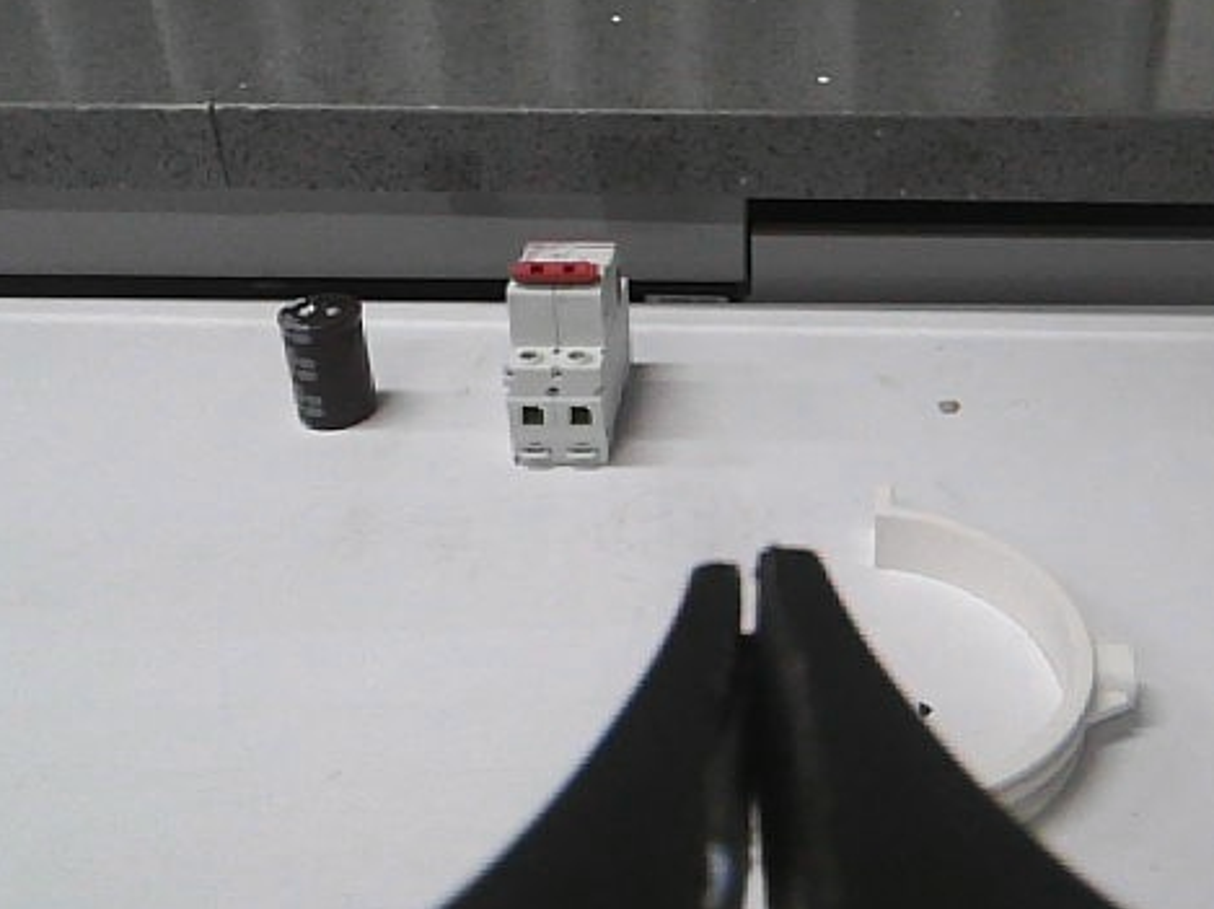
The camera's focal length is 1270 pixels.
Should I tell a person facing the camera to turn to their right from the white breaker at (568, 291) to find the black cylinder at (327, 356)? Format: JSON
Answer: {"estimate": "yes"}
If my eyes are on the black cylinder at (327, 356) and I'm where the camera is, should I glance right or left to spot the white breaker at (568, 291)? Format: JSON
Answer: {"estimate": "right"}
